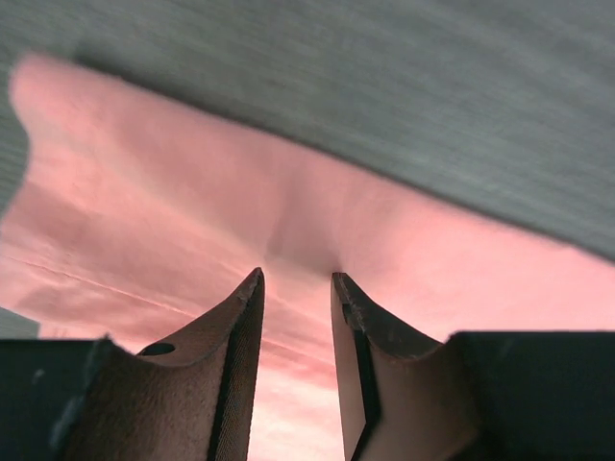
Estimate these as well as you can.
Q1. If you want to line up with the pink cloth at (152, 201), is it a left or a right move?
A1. left

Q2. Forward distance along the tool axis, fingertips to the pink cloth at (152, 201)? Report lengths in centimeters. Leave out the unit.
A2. 2.6

